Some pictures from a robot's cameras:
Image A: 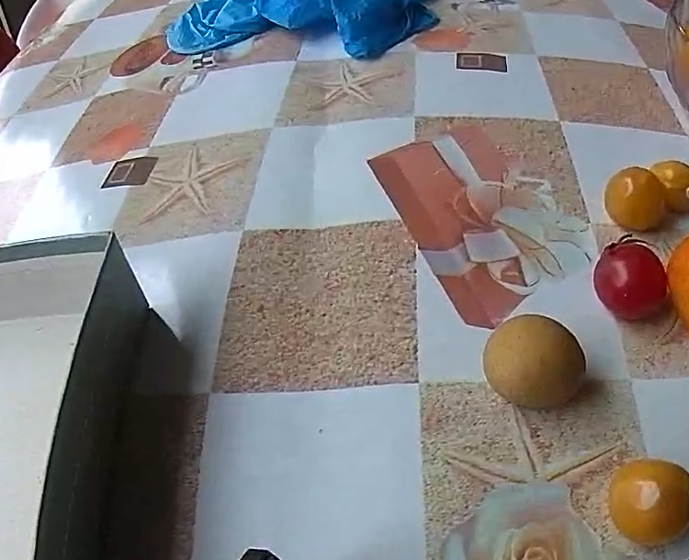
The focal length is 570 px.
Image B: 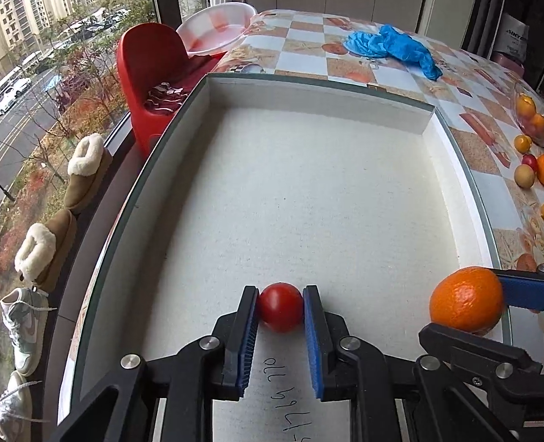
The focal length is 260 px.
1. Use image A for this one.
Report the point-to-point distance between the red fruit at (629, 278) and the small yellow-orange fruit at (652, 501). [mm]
roughly 70 mm
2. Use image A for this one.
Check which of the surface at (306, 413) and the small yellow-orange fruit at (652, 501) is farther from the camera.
the surface at (306, 413)
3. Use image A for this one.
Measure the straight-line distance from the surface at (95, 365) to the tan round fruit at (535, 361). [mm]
roughly 121 mm
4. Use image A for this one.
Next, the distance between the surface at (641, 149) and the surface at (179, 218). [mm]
roughly 192 mm
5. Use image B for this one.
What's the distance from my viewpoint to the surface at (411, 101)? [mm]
roughly 187 mm
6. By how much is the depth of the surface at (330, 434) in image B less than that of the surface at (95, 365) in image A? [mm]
60 mm
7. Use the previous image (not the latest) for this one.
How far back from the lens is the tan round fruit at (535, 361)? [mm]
roughly 133 mm
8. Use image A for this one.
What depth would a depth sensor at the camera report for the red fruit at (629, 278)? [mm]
roughly 152 mm
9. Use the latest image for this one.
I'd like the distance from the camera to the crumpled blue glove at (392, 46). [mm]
roughly 303 mm
